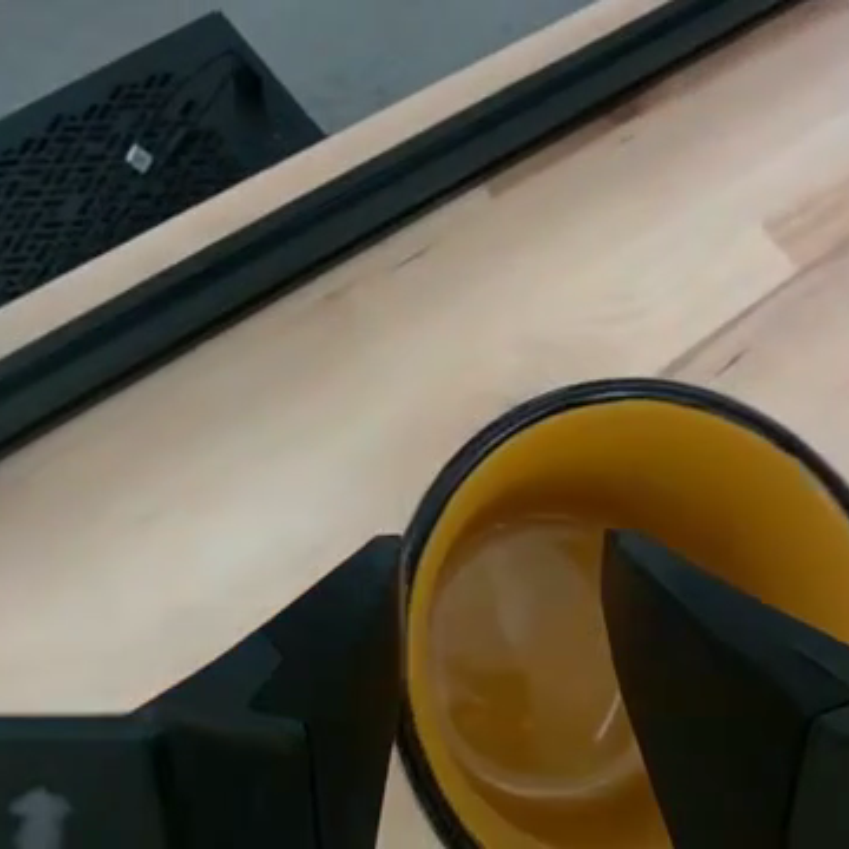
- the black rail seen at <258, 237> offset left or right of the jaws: left by 7.1 centimeters
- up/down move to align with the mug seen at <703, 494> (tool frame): down by 2.5 centimeters
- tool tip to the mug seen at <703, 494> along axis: 8.1 centimeters
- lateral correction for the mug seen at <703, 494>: right
